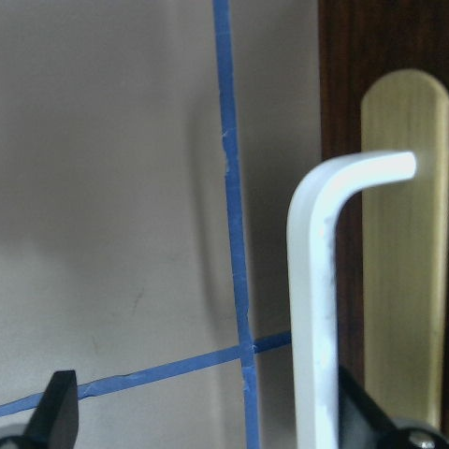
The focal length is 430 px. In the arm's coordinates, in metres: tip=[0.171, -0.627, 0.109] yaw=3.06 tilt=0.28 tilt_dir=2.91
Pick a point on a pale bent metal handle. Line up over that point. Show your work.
Pale bent metal handle: pixel (310, 310)
Where the gripper would land: (132, 292)
Offset right in the image: about 0.032 m
Offset up in the image: about 0.032 m (measured in the arm's xy plane; from this camera angle, the point appears below the landing spot)
Image right, in the arm's axes = (cos(yaw), sin(yaw)) = (cos(3.06), sin(3.06)) = (-0.997, 0.082)
Image up, in the arm's axes = (-sin(yaw), cos(yaw)) = (-0.082, -0.997)
Move = offset right * image right + offset up * image up = 0.032 * (-0.997, 0.082) + 0.032 * (-0.082, -0.997) = (-0.035, -0.029) m
Goal = tip + move = (0.171, -0.627) + (-0.035, -0.029) = (0.136, -0.656) m
Distance to move = sqrt((-0.035)^2 + (-0.029)^2) = 0.045 m
Already lined up (within 0.02 m)? 0.045 >= 0.02, so no
